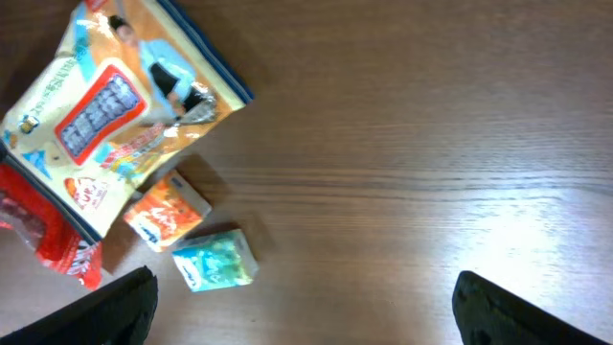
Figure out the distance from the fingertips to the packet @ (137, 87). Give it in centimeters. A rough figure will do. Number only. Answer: 23
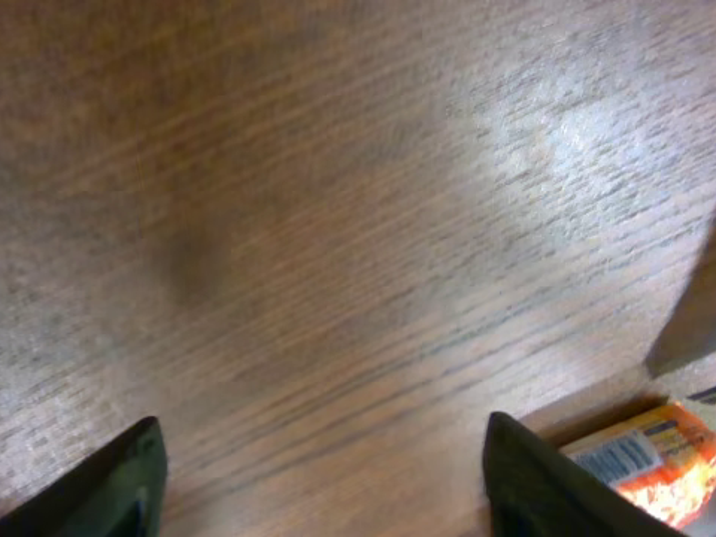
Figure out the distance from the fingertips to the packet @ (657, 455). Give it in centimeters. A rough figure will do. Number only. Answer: 15
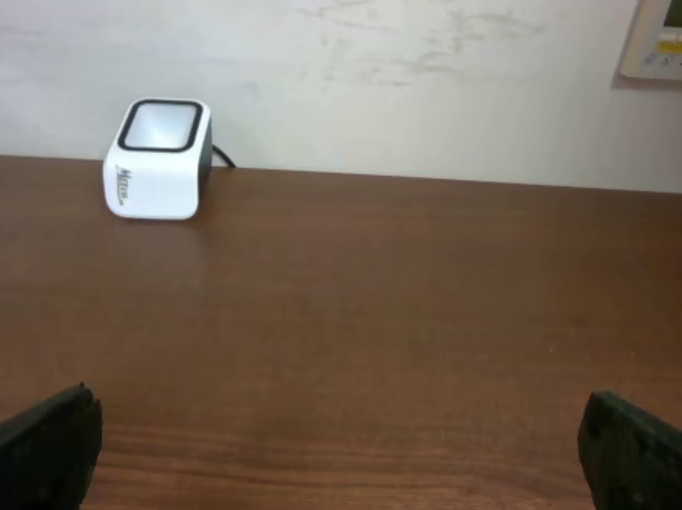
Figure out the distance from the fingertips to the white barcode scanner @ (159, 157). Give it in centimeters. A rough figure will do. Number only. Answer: 43
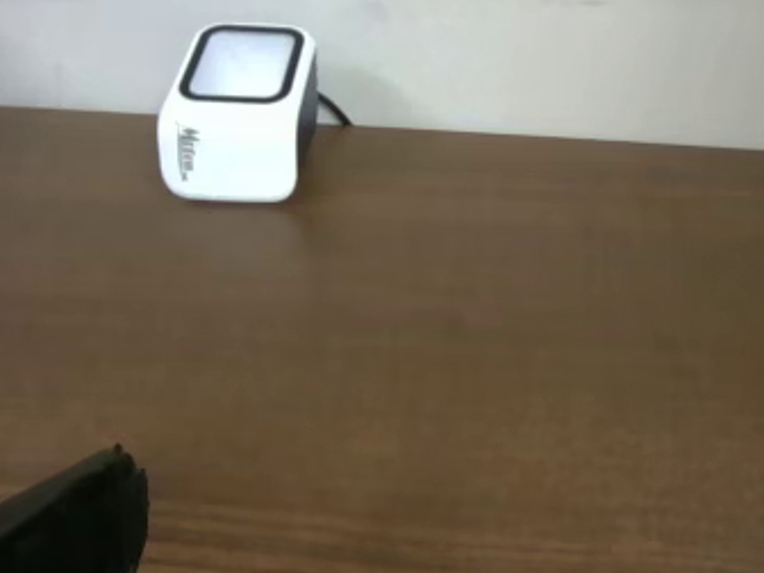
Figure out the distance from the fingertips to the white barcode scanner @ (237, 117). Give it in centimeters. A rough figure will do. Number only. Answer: 43
